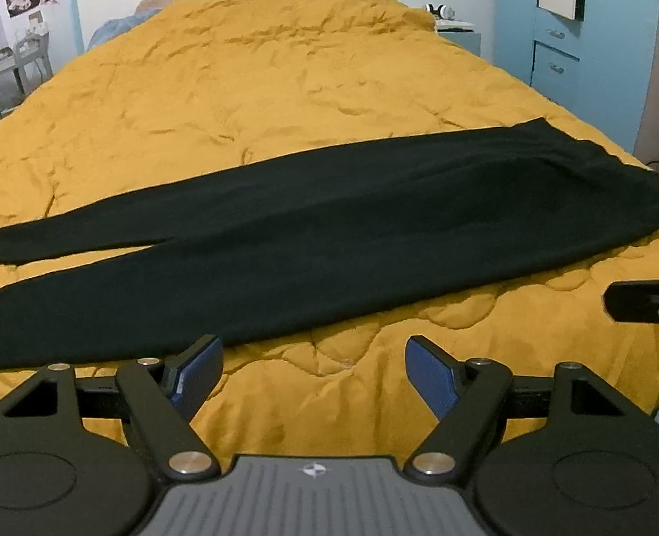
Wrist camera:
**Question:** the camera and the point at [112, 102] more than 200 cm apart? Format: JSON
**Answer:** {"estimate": false}

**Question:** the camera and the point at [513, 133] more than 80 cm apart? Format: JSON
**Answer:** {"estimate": false}

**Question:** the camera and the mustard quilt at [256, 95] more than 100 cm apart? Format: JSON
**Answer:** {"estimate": false}

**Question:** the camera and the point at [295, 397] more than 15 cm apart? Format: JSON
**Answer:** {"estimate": true}

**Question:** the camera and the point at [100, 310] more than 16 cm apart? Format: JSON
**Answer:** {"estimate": true}

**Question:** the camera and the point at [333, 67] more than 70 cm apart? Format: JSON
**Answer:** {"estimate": true}

